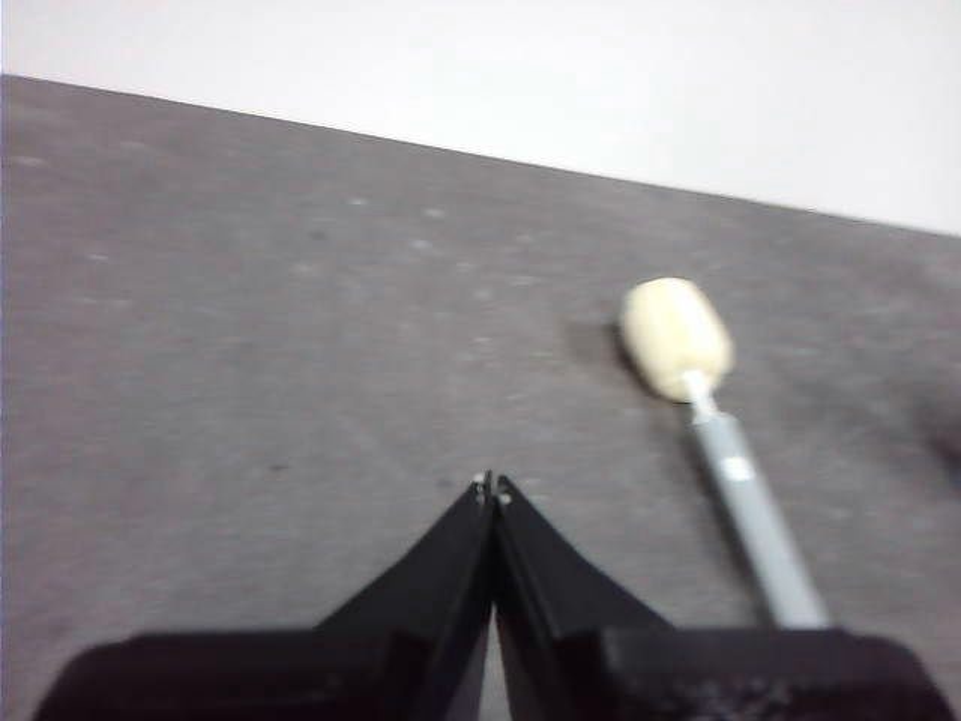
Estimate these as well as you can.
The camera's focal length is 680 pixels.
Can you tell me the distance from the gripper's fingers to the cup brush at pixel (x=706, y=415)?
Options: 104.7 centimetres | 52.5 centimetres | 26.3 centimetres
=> 26.3 centimetres
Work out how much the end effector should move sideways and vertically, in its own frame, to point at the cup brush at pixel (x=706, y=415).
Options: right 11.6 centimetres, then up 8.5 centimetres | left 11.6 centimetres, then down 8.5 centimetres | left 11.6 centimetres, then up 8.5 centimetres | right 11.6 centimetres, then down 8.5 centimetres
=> right 11.6 centimetres, then down 8.5 centimetres
